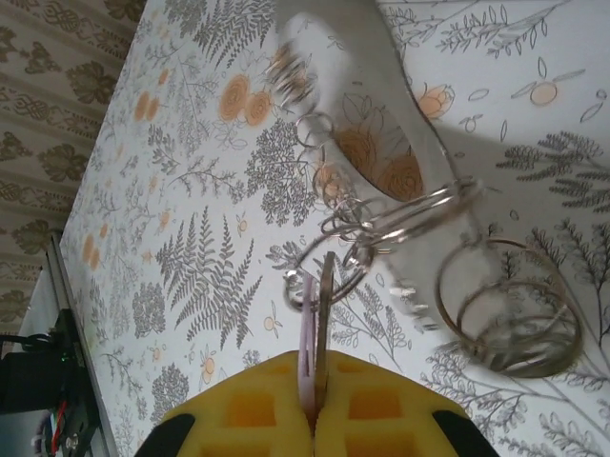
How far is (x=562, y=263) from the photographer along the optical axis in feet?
0.422

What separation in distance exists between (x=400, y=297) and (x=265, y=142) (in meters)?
0.152

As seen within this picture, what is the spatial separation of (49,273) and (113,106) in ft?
0.998

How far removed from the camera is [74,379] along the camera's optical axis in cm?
40.4

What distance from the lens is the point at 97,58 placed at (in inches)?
23.08

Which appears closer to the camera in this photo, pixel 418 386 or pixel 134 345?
pixel 418 386

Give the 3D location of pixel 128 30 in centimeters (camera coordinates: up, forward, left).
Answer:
(31.9, 59.5, 29.0)

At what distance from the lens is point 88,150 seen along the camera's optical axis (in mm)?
633

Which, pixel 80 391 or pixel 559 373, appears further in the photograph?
pixel 80 391

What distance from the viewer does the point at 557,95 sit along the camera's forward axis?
0.140m

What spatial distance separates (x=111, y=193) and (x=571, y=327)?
49.5cm

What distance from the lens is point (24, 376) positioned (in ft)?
1.261

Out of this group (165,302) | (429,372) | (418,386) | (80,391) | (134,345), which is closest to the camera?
(418,386)

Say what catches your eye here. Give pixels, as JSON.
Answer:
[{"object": "flat purple key", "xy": [306, 314]}, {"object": "keyring", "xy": [419, 204]}]

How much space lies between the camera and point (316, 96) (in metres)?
0.236

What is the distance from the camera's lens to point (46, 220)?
0.640m

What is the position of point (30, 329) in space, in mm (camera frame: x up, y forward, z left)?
(-172, 621, 469)

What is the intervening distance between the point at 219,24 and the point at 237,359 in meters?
0.306
